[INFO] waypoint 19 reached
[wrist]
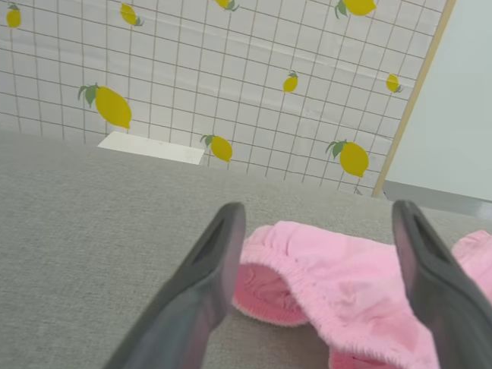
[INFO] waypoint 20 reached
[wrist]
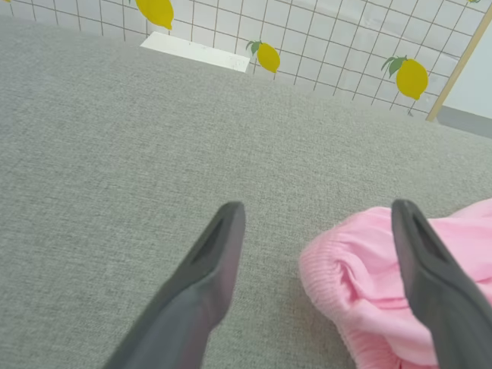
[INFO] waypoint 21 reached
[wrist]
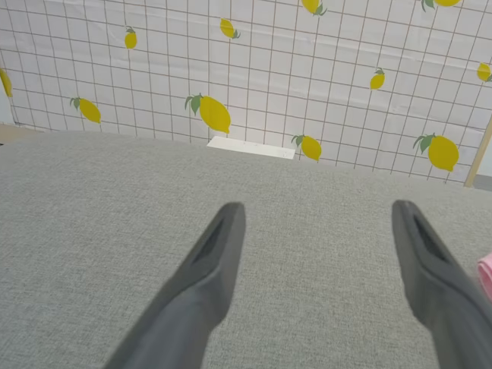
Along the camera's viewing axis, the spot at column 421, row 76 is 0.80 metres out.
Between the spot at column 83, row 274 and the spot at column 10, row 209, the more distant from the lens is the spot at column 10, row 209.
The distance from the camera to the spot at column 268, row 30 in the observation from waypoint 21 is 0.83 metres.
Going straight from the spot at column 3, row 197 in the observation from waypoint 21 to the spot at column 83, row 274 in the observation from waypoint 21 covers 0.14 metres.
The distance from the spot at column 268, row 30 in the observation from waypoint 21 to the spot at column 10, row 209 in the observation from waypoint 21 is 0.67 metres.
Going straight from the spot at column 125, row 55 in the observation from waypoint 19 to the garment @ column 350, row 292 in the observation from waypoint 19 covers 0.79 metres.
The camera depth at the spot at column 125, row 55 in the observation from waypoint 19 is 0.85 metres.
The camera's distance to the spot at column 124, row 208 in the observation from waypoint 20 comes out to 0.21 metres.
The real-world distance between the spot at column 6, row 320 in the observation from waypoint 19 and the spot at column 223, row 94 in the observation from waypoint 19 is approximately 0.72 metres.
